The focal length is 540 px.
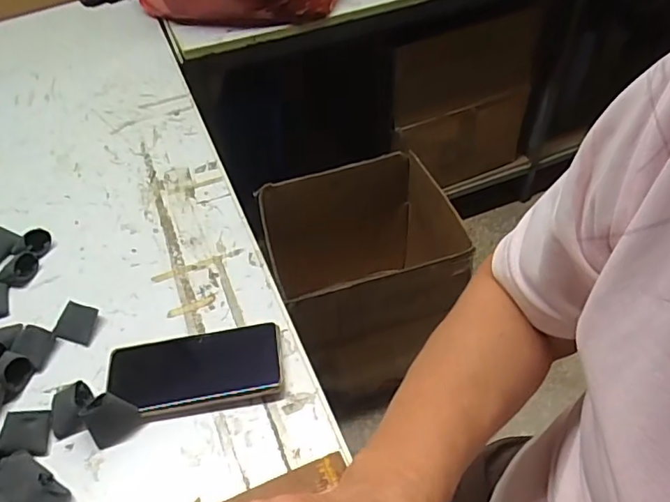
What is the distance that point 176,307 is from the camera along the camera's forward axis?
0.560m

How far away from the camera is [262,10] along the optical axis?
878 mm

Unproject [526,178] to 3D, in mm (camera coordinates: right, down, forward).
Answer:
(579, -218, 1619)

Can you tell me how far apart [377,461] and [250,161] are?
1.095m

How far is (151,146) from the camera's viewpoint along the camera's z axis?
29.18 inches

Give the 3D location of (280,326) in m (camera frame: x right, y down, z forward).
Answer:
(-0.054, 0.075, 0.532)

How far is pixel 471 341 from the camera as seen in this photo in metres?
0.331

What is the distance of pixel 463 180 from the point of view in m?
1.495

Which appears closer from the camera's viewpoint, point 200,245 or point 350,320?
point 200,245

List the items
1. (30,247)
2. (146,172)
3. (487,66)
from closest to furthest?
(30,247) < (146,172) < (487,66)

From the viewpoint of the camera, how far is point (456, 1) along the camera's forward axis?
1.034 metres

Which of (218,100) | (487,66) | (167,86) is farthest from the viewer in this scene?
(487,66)

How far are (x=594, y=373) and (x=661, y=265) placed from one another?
61 millimetres

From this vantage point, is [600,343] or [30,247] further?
[30,247]

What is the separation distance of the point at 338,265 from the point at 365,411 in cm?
37.6

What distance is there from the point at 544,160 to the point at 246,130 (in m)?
0.910

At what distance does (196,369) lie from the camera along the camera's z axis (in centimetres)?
50.5

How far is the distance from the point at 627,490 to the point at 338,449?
0.251m

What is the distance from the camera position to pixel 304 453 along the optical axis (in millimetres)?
449

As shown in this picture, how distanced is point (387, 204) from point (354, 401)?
47.5 centimetres

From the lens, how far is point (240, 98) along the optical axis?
1066mm

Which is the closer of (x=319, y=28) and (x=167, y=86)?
(x=167, y=86)

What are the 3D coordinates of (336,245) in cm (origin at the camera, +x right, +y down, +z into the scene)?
(0.3, -1.5, 135.5)
